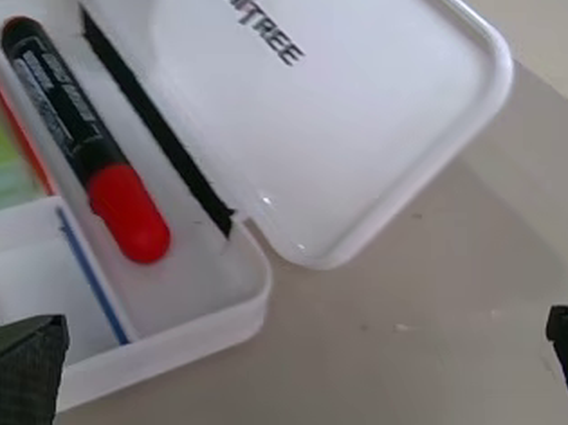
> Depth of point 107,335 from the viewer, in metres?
0.210
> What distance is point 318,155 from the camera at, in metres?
0.216
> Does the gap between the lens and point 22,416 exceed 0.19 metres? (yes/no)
No.
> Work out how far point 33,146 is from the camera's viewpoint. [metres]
0.238
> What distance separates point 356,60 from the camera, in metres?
0.215
